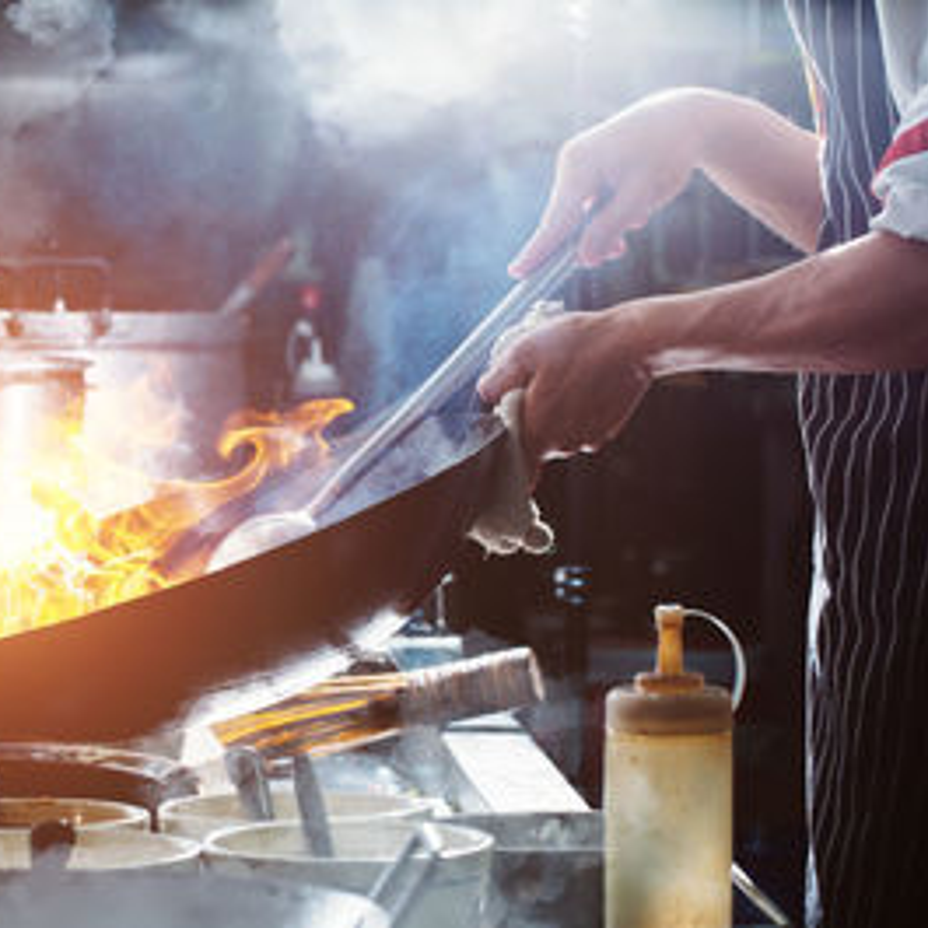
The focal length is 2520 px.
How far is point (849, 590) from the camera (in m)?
1.668
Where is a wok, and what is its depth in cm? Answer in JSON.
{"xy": [134, 635], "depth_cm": 127.4}
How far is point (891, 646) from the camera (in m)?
1.628
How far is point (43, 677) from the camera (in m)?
1.287
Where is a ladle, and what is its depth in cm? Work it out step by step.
Pixel: (400, 414)
Endpoints: (211, 569), (579, 236)
Size in pixels = √((579 − 211)² + (569 − 236)²) = 496 px
Real size ≈ 29.7 cm
Distance from the camera = focal length × real size / size in pixels = 2520 × 29.7 / 496 = 150.9 cm
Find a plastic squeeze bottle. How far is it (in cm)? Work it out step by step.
Pixel: (667, 793)
Endpoints: (663, 926), (674, 607)
Size in pixels = √((674 − 663)² + (926 − 607)²) = 319 px
Real size ≈ 17.2 cm
Distance from the camera = focal length × real size / size in pixels = 2520 × 17.2 / 319 = 135.9 cm
